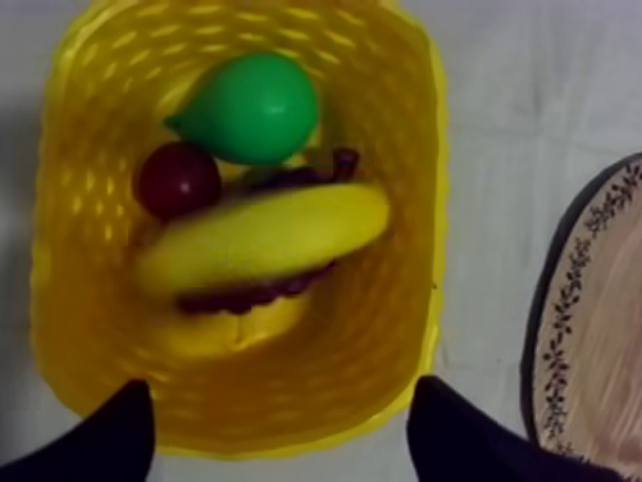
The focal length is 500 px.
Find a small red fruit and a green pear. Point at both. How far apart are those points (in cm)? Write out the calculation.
Small red fruit: pixel (177, 180), depth ≈ 28.0 cm
Green pear: pixel (254, 108), depth ≈ 26.7 cm
Gap in the image plane ≈ 5.9 cm
Depth gap = 28.0 − 26.7 = 1.3 cm
Straight-line distance = √(gap in the image plane² + depth gap²) = √(5.9² + 1.3²) = 6.0 cm
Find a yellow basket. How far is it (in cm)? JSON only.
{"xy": [72, 321], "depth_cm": 23.6}
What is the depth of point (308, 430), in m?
0.230
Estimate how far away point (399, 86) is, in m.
0.245
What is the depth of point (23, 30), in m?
0.331
